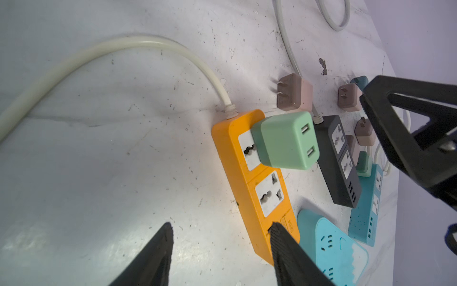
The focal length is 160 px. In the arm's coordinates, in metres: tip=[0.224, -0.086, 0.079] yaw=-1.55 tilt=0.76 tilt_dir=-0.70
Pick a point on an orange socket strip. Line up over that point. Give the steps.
Orange socket strip: pixel (245, 179)
Going straight down, the gripper lands at: (185, 204)
Error right in the picture: about 0.045 m
Error up in the picture: about 0.022 m
Picture right, in the arm's axes = (cos(yaw), sin(yaw)) = (cos(-1.55), sin(-1.55)) = (0.021, -1.000)
Picture up, in the arm's axes = (-sin(yaw), cos(yaw)) = (1.000, 0.021)
Move = error right * picture right + error up * picture up = 0.045 * (0.021, -1.000) + 0.022 * (1.000, 0.021) = (0.023, -0.045) m
Goal = tip + move = (0.224, -0.086) + (0.023, -0.045) = (0.247, -0.131) m
Length of the move = sqrt(0.023^2 + (-0.045)^2) = 0.051 m
Lined up to begin with (within 0.02 m)? 0.051 >= 0.02, so no
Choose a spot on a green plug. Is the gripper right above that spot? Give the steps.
Green plug: pixel (283, 134)
Going straight down, the gripper lands at: (185, 204)
Error right in the picture: about 0.052 m
Error up in the picture: about 0.058 m
Picture right, in the arm's axes = (cos(yaw), sin(yaw)) = (cos(-1.55), sin(-1.55)) = (0.021, -1.000)
Picture up, in the arm's axes = (-sin(yaw), cos(yaw)) = (1.000, 0.021)
Move = error right * picture right + error up * picture up = 0.052 * (0.021, -1.000) + 0.058 * (1.000, 0.021) = (0.059, -0.051) m
Goal = tip + move = (0.224, -0.086) + (0.059, -0.051) = (0.283, -0.137) m
Length of the move = sqrt(0.059^2 + (-0.051)^2) = 0.078 m
Lined up (within 0.02 m)? 0.078 >= 0.02, so no
